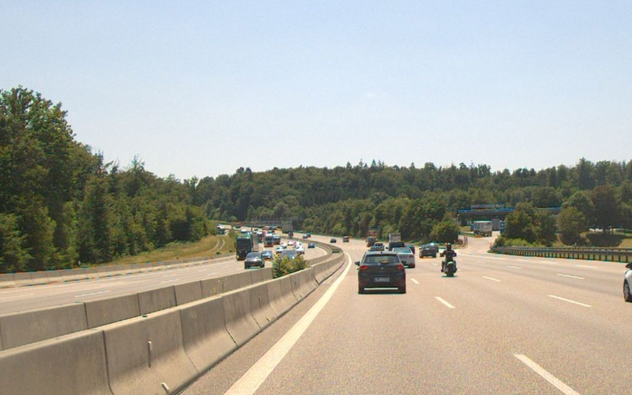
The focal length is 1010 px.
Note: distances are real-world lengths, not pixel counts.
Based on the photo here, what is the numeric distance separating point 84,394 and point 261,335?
11.2 m

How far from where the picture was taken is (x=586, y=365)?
46.1 ft

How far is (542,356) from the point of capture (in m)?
15.3

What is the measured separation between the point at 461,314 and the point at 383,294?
787 cm

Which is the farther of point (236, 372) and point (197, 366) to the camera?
point (236, 372)

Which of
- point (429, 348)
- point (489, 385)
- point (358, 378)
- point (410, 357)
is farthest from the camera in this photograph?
point (429, 348)

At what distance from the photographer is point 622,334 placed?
19.2m

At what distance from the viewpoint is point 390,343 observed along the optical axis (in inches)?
711

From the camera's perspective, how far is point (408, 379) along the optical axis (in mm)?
12790

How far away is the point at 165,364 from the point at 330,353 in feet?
18.3

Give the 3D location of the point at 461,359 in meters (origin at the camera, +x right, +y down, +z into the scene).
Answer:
(2.20, 2.33, 15.11)

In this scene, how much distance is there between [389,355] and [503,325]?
6.53 meters

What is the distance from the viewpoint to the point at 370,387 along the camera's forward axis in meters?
12.1

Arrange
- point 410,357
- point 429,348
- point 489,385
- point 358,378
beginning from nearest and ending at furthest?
point 489,385 → point 358,378 → point 410,357 → point 429,348

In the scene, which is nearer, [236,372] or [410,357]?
[236,372]

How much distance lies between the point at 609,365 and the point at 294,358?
478cm

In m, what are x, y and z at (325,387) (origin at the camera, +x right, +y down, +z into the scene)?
(0.11, 2.18, 12.11)

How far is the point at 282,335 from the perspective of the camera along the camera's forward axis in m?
20.3

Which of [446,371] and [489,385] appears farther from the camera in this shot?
[446,371]

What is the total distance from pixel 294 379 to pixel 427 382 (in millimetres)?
1691

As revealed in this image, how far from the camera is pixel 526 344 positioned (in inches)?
681

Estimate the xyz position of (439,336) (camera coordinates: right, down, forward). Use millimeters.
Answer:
(2410, 2584, 19613)

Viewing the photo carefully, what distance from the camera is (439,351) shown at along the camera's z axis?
16385mm
